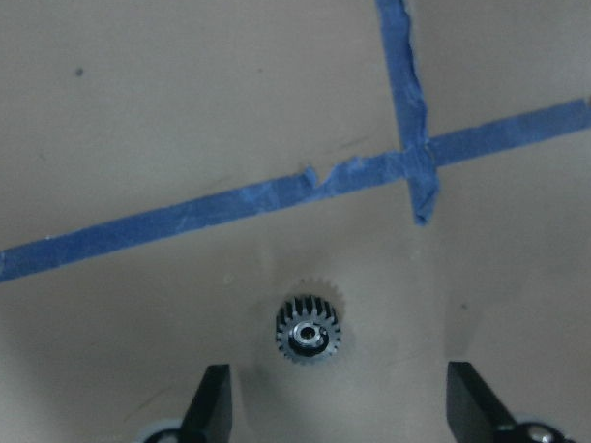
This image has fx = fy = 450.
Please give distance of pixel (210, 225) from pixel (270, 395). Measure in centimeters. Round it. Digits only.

7

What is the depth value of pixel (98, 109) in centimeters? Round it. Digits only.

13

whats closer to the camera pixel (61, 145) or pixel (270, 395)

pixel (61, 145)

